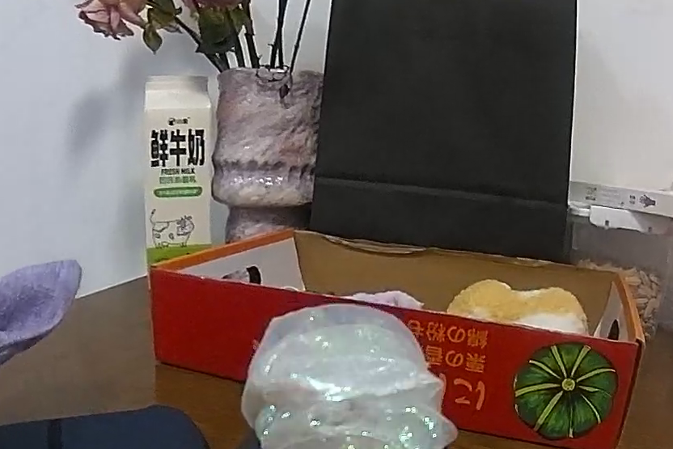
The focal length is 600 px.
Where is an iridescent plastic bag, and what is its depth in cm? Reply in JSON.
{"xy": [342, 396], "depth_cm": 12.4}
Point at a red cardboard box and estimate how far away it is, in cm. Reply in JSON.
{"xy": [513, 382], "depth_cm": 33.2}
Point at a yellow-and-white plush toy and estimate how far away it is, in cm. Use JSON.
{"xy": [544, 308], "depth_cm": 38.8}
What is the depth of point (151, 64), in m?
0.774
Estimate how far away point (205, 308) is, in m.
0.402
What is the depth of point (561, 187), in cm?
52.0
